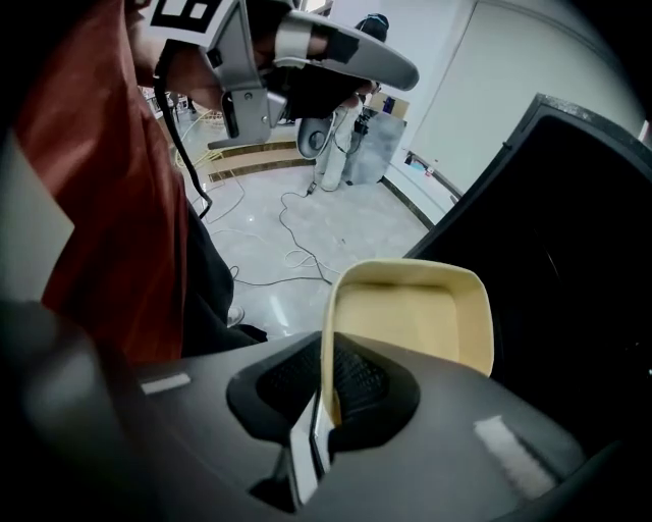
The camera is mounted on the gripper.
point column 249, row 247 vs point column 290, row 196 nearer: point column 249, row 247
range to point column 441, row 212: 1.30 metres
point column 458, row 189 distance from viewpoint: 1.21 metres
